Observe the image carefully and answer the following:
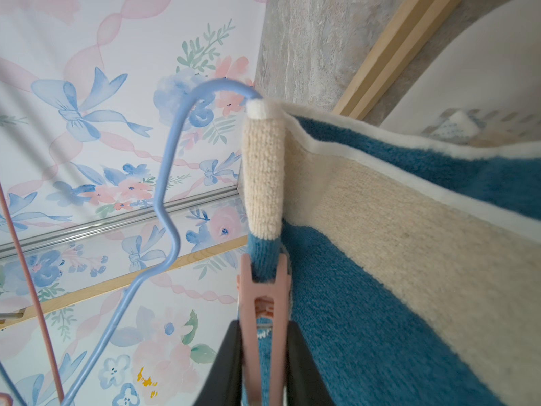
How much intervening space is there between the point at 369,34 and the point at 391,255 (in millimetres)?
230

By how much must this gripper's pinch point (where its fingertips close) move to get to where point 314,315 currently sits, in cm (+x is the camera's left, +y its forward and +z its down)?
(-2.6, 3.6, 1.0)

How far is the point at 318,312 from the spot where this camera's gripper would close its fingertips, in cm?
4.6

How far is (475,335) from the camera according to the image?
83 millimetres

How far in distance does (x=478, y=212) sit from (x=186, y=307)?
762mm

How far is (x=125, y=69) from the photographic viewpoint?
16.54 inches

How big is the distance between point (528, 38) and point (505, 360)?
0.098 metres

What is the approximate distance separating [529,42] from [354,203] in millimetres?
83

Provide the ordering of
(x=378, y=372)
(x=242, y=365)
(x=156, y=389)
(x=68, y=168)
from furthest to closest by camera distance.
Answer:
(x=156, y=389) → (x=68, y=168) → (x=378, y=372) → (x=242, y=365)

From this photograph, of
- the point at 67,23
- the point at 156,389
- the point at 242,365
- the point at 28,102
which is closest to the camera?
the point at 242,365

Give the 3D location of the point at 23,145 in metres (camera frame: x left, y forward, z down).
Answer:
(0.502, 0.456, -0.110)

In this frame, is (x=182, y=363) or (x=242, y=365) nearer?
(x=242, y=365)

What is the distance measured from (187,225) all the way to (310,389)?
2.700ft

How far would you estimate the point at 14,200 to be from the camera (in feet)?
1.814

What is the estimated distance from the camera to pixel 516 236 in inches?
3.17

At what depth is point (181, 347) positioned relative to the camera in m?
0.649

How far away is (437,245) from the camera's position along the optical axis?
100 millimetres

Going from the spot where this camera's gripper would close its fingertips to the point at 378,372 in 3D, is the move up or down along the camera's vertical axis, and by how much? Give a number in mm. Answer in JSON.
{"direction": "down", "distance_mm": 21}

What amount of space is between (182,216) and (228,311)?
13.94 inches

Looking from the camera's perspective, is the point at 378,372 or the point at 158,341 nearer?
the point at 378,372

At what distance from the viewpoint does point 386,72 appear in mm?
210

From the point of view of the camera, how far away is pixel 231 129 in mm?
641

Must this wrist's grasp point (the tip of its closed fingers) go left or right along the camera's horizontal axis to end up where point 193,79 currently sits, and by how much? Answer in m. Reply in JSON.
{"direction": "left", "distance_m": 0.164}

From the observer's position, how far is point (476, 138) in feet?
0.346

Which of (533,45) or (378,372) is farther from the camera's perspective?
(378,372)

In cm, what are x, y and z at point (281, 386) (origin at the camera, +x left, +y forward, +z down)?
(-0.4, 7.1, 5.4)

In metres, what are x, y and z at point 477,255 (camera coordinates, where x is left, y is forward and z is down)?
(-0.080, 0.088, 0.019)
